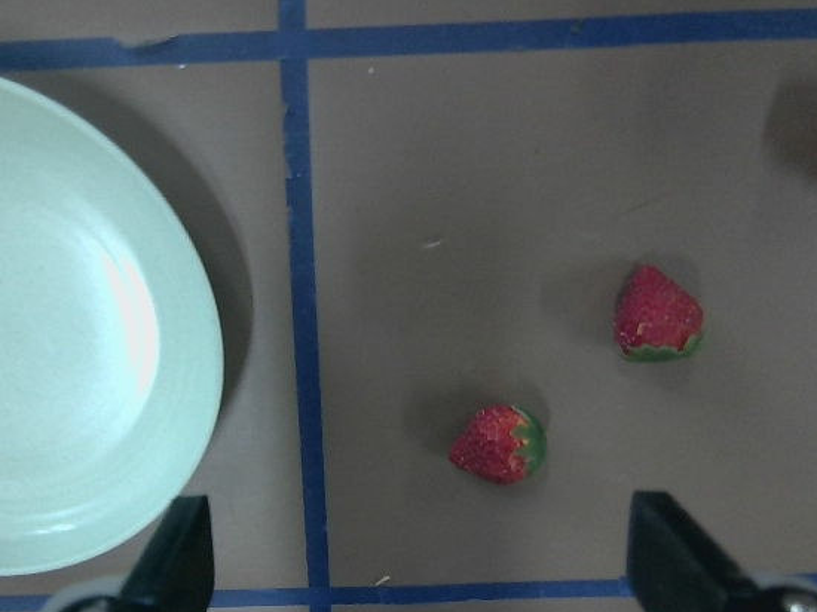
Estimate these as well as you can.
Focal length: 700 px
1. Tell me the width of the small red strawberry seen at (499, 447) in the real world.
Approx. 3.2 cm.
